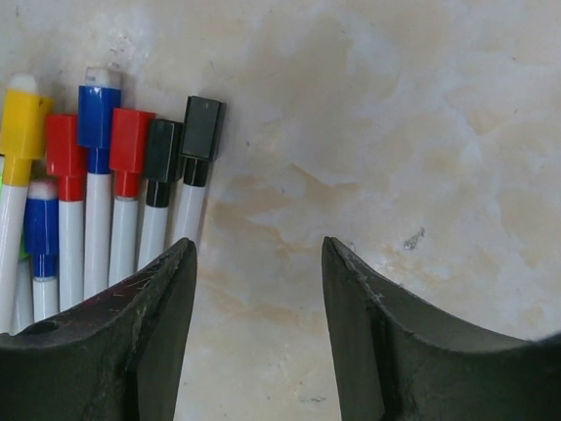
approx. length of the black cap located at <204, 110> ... 3 centimeters
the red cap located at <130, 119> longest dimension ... 3 centimeters
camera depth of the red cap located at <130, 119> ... 16 centimeters
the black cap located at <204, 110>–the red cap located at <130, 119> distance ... 3 centimeters
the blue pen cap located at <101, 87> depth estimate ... 15 centimeters
